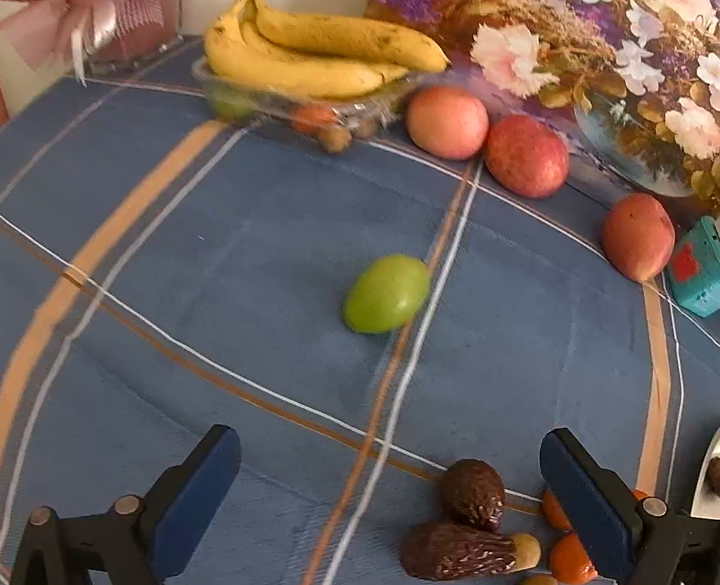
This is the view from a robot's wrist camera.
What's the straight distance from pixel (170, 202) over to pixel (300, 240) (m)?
0.104 m.
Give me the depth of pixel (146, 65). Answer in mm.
344 mm.
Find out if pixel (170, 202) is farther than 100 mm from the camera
Yes.
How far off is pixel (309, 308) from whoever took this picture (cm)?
20.2 cm.
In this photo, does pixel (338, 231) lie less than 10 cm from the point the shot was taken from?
No.
